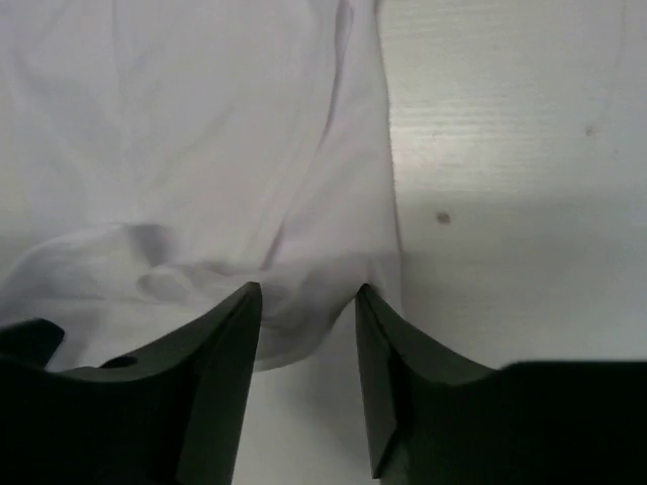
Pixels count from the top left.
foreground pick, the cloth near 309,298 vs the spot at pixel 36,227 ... the cloth near 309,298
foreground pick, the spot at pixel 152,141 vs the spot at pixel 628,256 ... the spot at pixel 628,256
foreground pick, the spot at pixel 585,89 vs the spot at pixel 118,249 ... the spot at pixel 585,89
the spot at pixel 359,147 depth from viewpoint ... 20 centimetres
